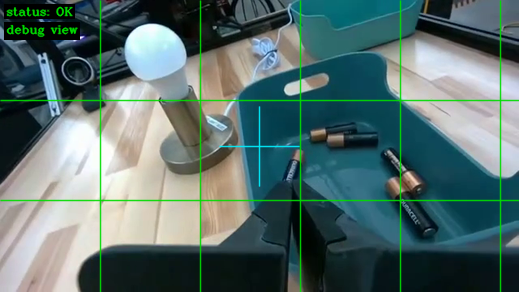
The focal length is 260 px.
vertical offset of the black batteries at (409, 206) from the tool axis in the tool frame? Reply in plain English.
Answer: Move 5.4cm down.
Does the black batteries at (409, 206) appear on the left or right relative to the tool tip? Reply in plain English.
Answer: Confirmed: right.
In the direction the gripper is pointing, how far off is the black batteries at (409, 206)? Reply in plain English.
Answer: The black batteries at (409, 206) are 7.0cm ahead.
